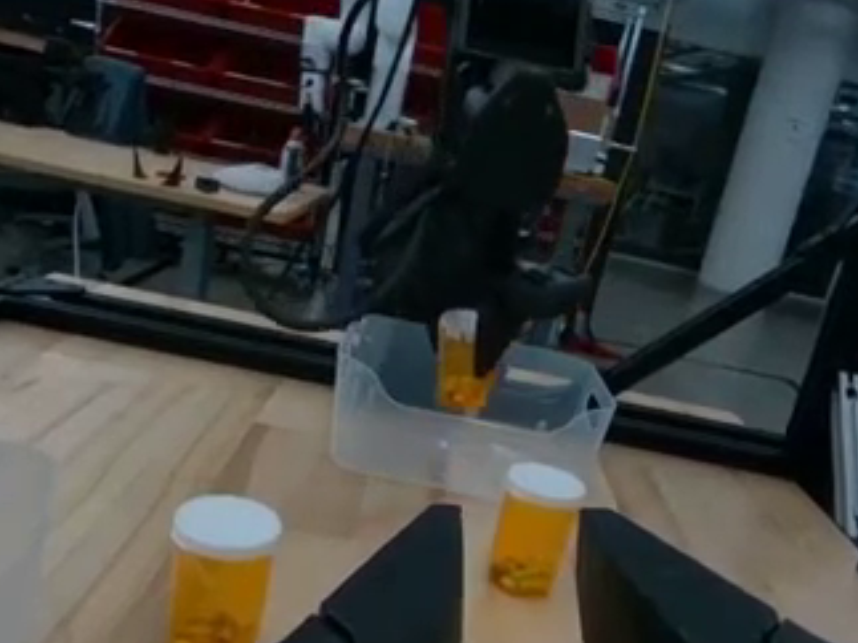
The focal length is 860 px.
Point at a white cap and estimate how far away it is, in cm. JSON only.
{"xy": [224, 524], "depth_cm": 36.7}
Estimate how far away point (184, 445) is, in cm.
58.6
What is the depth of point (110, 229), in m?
2.589
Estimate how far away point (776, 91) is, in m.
4.829
